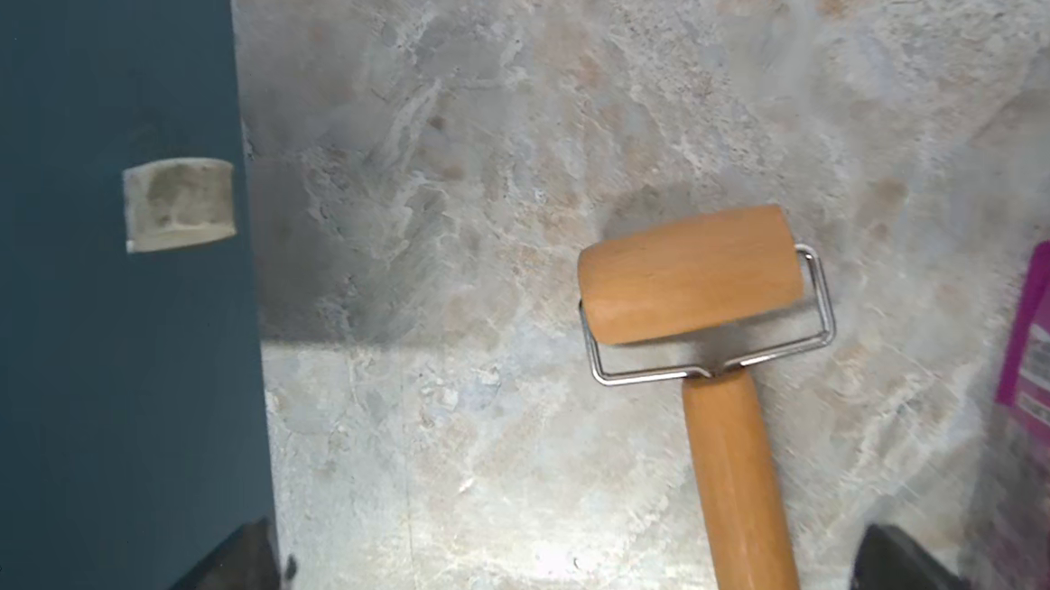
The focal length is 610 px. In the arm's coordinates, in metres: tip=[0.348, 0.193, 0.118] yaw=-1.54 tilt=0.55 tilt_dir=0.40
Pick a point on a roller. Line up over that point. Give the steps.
Roller: pixel (700, 272)
Spot straight below the gripper: (655, 399)
Error right in the picture ≈ 0.015 m
Error up in the picture ≈ 0.040 m
Picture right, in the arm's axes = (cos(yaw), sin(yaw)) = (cos(-1.54), sin(-1.54)) = (0.031, -1.000)
Picture up, in the arm's axes = (-sin(yaw), cos(yaw)) = (1.000, 0.031)
Move = error right × picture right + error up × picture up = 0.015 × (0.031, -1.000) + 0.040 × (1.000, 0.031) = (0.040, -0.014) m
Target = tip + move = (0.348, 0.193) + (0.040, -0.014) = (0.388, 0.179) m
Length of the move = √(0.040² + (-0.014)²) = 0.042 m
Lined up before moving (within 0.02 m)? 0.042 ≥ 0.02, so no
